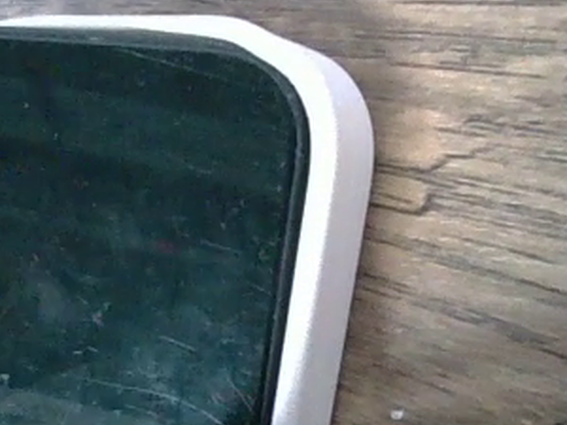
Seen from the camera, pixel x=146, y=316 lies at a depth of 9.5 centimeters.
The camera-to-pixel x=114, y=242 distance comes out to 9.7 centimeters.
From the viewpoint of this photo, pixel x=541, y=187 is 7.9 centimeters away.
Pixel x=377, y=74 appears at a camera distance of 9.2 centimeters.
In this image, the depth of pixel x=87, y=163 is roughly 9.9 centimeters.
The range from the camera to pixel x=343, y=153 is 8.5 centimeters.
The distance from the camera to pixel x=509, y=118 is 8.1 centimeters.
